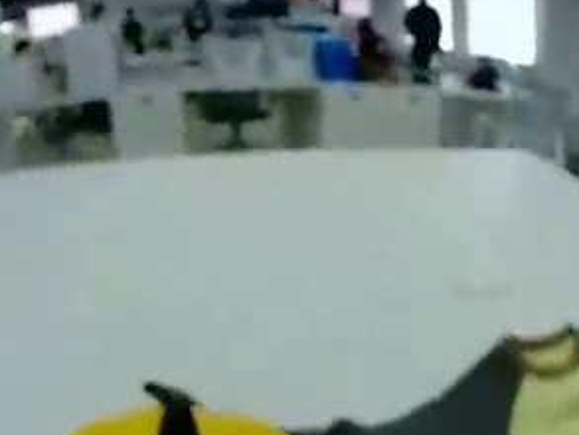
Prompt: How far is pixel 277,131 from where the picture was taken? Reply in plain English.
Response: The distance between the lens and pixel 277,131 is 339 cm.

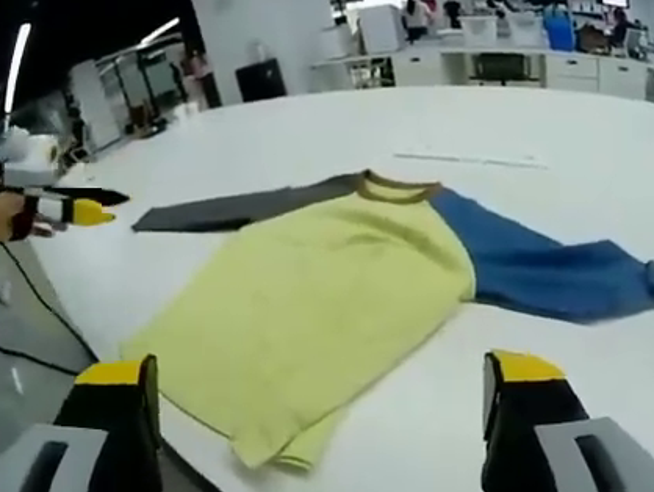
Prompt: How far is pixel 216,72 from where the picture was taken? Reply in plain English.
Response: The distance between the lens and pixel 216,72 is 308 cm.

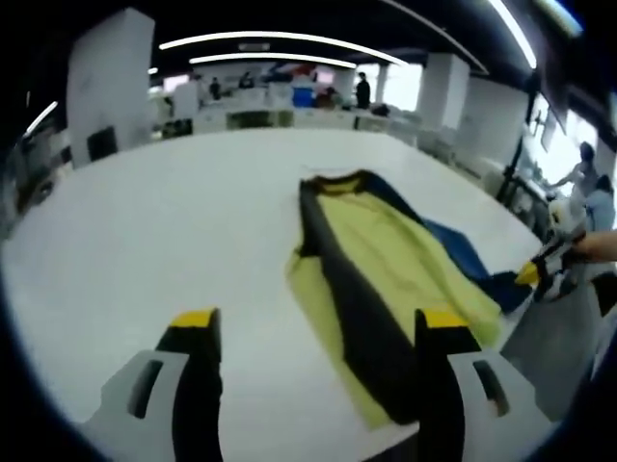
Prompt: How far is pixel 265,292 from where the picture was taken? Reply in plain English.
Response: The distance between the lens and pixel 265,292 is 23 cm.

